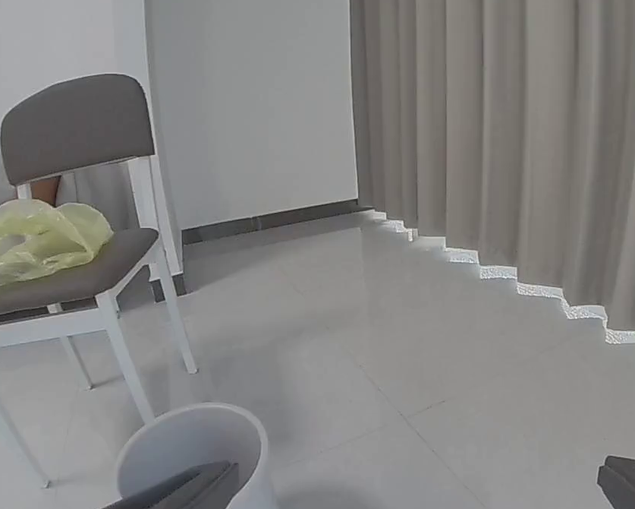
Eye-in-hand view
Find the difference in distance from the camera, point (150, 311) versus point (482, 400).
71.4 cm.
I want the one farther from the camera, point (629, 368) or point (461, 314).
Point (461, 314).
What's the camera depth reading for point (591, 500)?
51.4 cm.
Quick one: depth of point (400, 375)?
98.3 cm.
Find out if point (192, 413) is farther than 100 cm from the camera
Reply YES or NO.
NO.
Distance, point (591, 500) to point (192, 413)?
71.4 cm.
